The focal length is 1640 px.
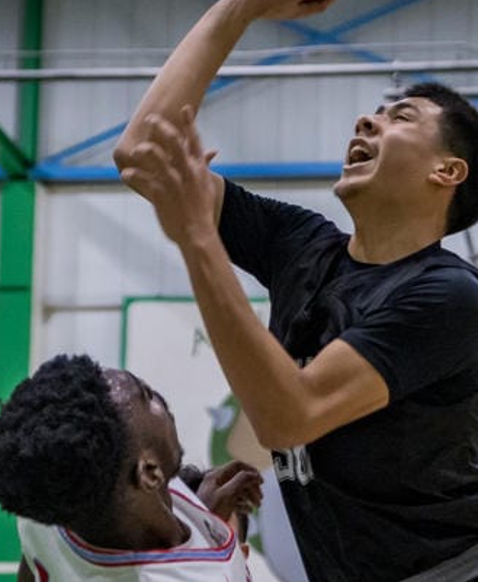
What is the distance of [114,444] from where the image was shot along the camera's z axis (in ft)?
11.7

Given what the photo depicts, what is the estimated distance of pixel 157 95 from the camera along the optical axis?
118 inches

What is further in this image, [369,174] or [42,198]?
[42,198]

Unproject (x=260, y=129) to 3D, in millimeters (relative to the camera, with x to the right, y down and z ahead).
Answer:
(161, -1193, 12152)

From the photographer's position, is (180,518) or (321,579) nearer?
(321,579)

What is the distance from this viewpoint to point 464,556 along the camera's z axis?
3182mm

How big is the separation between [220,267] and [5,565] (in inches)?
358

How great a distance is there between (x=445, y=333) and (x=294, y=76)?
24.3 ft

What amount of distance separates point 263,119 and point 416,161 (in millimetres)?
8855

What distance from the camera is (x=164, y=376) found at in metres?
11.4

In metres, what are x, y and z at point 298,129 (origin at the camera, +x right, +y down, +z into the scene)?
(0.44, -1.19, 12.08)

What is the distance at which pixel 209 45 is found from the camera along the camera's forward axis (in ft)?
10.1

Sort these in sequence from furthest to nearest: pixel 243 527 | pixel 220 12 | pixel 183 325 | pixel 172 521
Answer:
pixel 183 325 > pixel 243 527 > pixel 172 521 > pixel 220 12

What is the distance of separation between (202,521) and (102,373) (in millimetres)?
563

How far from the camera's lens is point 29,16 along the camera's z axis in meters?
12.5

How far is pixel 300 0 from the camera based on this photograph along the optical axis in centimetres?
331

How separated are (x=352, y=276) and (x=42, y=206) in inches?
356

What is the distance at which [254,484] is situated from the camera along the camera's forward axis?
4517mm

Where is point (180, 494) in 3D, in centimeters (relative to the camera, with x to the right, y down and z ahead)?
(-15, 51, 412)

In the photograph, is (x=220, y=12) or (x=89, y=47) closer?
(x=220, y=12)

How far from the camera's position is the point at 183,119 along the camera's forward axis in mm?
2945

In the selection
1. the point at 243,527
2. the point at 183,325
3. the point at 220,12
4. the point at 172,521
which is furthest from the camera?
the point at 183,325

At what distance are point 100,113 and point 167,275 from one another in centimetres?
141
